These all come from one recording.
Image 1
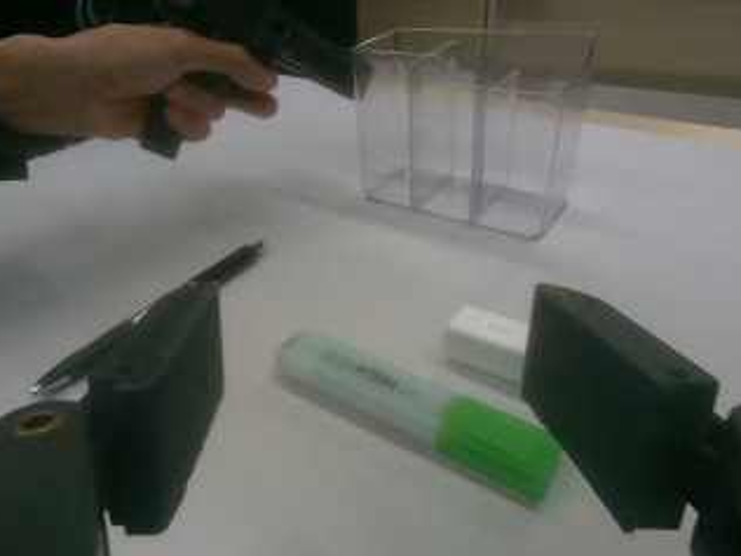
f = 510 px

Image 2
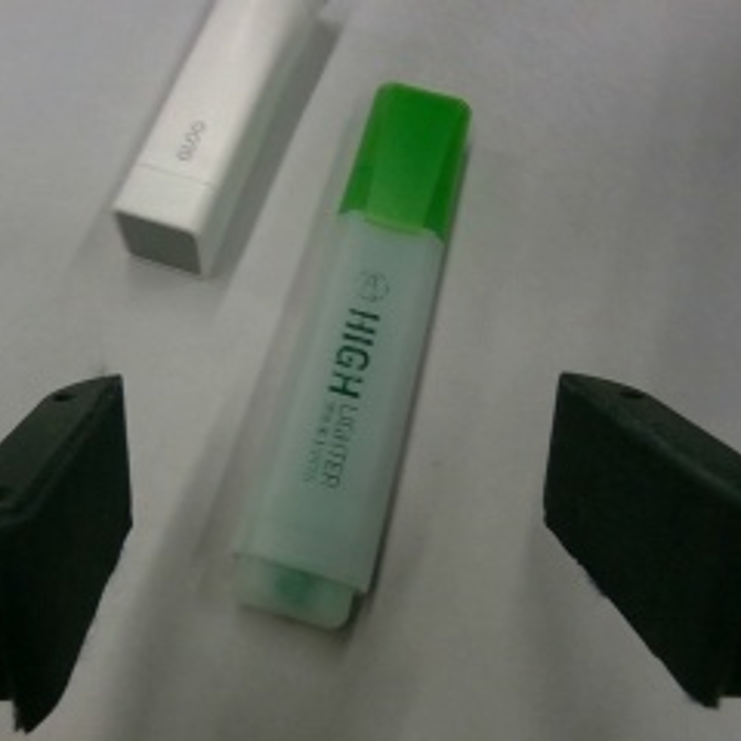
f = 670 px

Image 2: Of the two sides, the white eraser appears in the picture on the left.
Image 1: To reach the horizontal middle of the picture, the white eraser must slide left.
